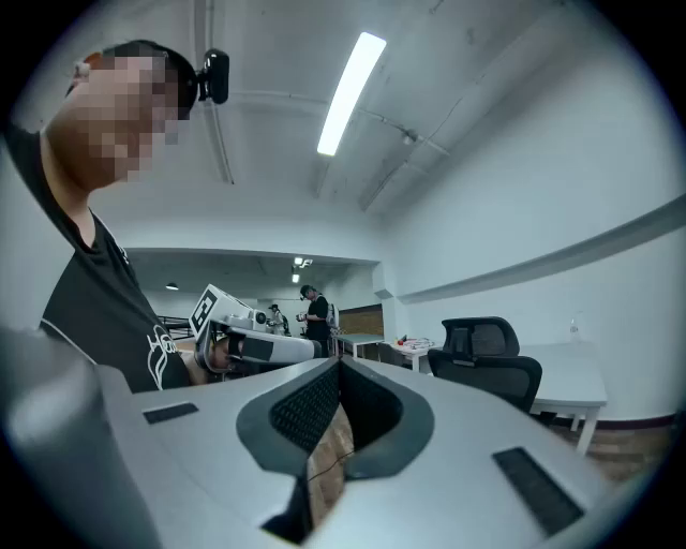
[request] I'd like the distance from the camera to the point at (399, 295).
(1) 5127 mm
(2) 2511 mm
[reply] (2)
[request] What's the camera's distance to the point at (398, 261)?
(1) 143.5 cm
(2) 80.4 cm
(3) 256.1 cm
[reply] (3)
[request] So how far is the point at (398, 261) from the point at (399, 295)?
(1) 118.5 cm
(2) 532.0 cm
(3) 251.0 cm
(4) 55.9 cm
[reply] (4)
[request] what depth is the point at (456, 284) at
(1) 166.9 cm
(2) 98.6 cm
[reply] (1)
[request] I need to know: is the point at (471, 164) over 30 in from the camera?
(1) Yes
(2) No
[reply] (1)
